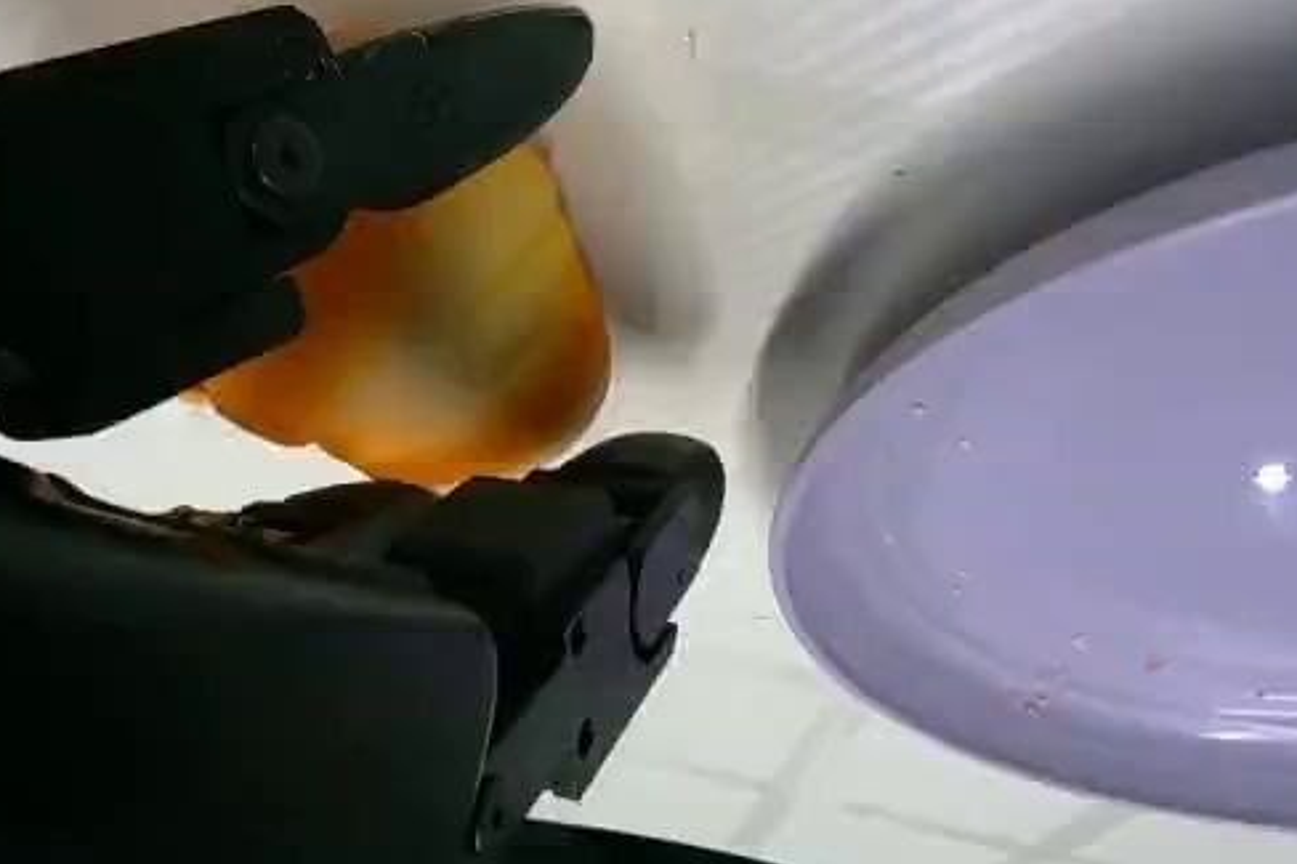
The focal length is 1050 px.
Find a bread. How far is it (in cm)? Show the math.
Position in the image: (442, 365)
Endpoints: (247, 430), (590, 279)
Apparent size = √((590 - 247)² + (430 - 279)²) = 375 px
Physical size ≈ 5.9 cm
Distance = focal length × physical size / apparent size = 1050 × 5.9 / 375 = 16.5 cm
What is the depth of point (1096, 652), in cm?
22.9
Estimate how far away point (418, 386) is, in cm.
15.5
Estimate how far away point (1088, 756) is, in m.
0.235
